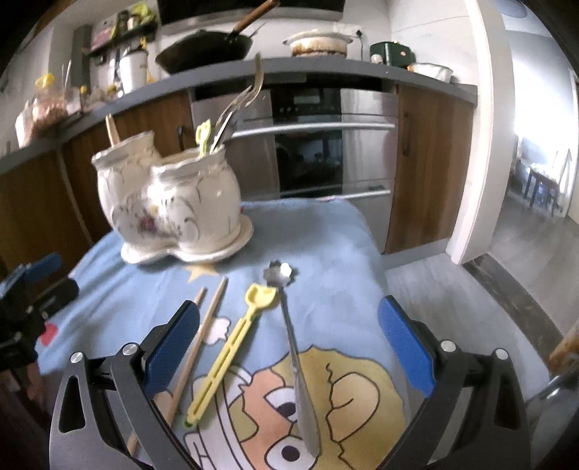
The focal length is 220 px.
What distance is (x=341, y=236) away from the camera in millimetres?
256

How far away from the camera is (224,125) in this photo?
18.5 cm

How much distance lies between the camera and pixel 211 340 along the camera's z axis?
157 millimetres

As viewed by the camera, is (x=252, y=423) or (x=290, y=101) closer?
(x=252, y=423)

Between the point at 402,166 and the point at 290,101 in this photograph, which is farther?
the point at 402,166

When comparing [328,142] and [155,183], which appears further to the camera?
[328,142]

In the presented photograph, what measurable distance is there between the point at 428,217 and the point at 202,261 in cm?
89.6

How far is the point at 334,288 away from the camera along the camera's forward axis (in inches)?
7.63

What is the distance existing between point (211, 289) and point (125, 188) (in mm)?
138

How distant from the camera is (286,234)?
0.269 m

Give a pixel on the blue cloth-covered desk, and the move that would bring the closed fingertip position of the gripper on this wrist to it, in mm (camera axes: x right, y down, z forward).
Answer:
(333, 235), offset (49, -40, 130)

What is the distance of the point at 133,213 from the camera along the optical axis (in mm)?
191

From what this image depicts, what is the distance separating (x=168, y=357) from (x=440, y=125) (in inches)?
35.83

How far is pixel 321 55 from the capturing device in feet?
1.948

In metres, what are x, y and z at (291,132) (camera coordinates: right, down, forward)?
(0.003, -0.263, 0.505)

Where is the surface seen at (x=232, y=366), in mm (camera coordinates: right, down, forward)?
(-41, 91, 137)

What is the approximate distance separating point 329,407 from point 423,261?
104.4 centimetres

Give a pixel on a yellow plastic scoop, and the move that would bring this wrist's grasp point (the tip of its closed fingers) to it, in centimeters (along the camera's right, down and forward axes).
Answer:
(231, 347), offset (-4.3, 4.3, 1.6)

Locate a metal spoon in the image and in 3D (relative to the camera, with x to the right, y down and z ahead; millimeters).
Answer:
[295, 347], at (4, 79, 148)

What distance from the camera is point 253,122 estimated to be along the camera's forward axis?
1.664 feet
